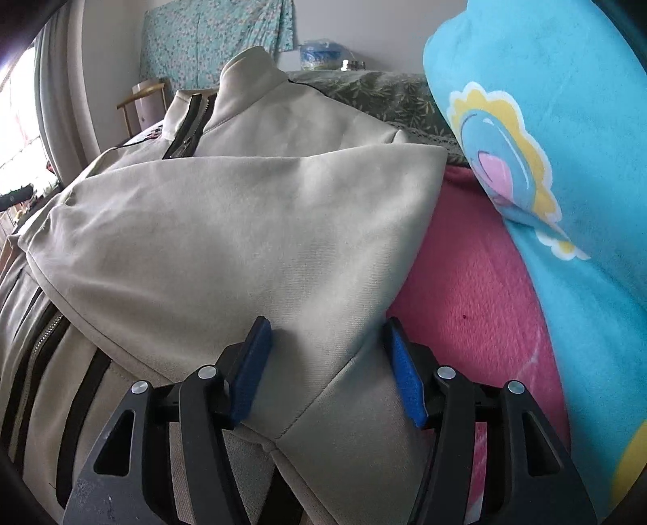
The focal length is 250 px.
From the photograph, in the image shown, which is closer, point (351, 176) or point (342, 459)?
point (342, 459)

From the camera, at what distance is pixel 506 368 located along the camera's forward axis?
0.09 m

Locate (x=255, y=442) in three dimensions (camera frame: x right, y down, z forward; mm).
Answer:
(-29, 72, 79)

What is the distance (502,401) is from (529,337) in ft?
0.23

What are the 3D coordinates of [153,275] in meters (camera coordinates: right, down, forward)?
(-0.102, 0.006, 0.121)

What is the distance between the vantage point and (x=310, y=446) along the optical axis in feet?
0.25

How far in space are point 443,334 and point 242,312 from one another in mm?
98

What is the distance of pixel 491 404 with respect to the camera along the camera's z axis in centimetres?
5.5

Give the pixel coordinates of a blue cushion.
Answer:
(566, 121)

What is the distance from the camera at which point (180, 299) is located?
4.53 inches

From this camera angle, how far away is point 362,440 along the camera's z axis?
0.08 m

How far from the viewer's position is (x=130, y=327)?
0.10m

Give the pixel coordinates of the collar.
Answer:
(246, 81)

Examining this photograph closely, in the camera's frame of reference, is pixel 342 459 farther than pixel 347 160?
No

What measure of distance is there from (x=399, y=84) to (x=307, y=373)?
0.851ft

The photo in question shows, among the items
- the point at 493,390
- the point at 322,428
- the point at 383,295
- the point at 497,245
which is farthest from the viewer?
the point at 497,245

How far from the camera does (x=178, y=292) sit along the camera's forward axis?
11.7 cm

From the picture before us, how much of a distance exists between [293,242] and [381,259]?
1.86 inches

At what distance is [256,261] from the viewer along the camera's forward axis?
0.421 ft

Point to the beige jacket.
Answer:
(226, 225)
